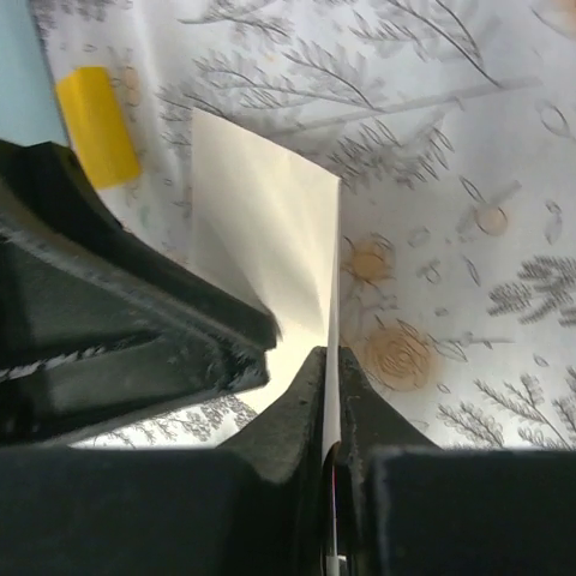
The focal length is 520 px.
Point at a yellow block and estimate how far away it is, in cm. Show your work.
Pixel: (102, 143)
Edges: (77, 69), (116, 183)
Size in pixels = sqrt((116 - 77)^2 + (183 - 69)^2) = 120 px
Actual size ≈ 5.1 cm
Distance from the camera = focal length * actual size / size in pixels = 520 * 5.1 / 120 = 22.1 cm
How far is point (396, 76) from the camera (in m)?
0.164
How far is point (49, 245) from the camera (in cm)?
14.2
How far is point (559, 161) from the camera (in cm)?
14.7
